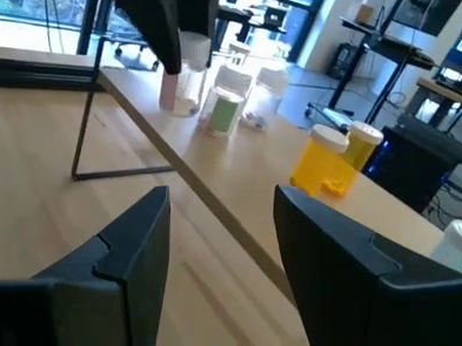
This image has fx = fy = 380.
Does the ribbed white cap @ (233,76) lie closer than 13 centimetres to the tips of the claw?
a) Yes b) No
Answer:
b
